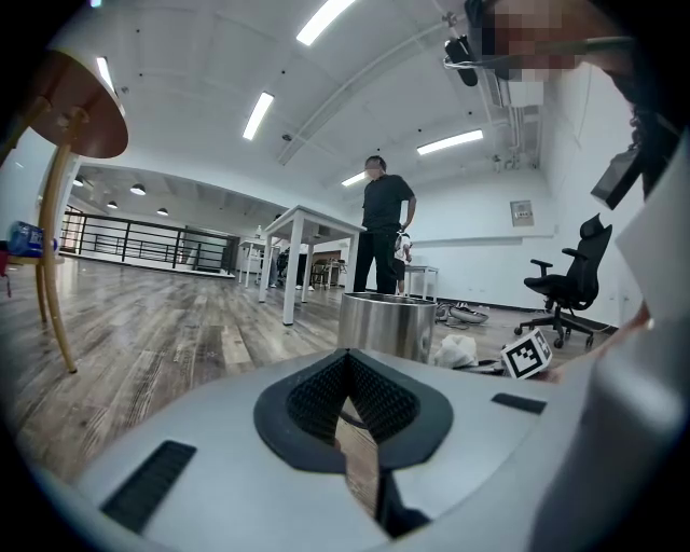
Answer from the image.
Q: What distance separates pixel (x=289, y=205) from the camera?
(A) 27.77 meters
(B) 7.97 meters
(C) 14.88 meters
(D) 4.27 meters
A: (D) 4.27 meters
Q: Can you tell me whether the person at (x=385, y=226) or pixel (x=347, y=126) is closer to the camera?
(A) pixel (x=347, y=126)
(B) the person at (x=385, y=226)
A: (B) the person at (x=385, y=226)
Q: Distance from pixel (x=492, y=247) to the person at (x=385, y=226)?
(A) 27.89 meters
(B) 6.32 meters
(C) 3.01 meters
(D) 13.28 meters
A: (C) 3.01 meters
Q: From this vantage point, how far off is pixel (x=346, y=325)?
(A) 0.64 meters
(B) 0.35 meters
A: (B) 0.35 meters
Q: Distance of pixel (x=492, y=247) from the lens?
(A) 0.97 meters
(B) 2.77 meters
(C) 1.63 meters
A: (B) 2.77 meters
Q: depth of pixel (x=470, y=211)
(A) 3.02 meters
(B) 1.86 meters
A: (A) 3.02 meters
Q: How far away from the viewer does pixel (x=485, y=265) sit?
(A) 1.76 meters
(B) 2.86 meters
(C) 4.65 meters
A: (B) 2.86 meters
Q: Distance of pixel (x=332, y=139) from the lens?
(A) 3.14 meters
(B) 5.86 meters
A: (A) 3.14 meters
